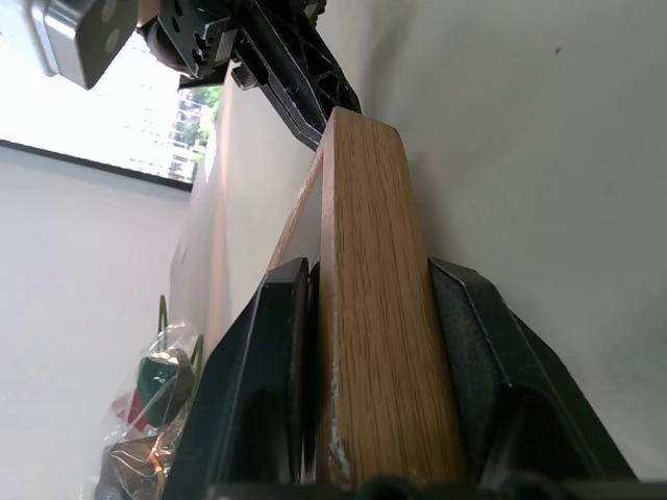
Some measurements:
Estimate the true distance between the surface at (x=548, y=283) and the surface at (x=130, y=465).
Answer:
The distance from the surface at (x=548, y=283) to the surface at (x=130, y=465) is 13.9 inches.
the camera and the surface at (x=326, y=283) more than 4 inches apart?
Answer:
No
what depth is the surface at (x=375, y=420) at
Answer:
The camera sees the surface at (x=375, y=420) at a depth of 2.6 inches.
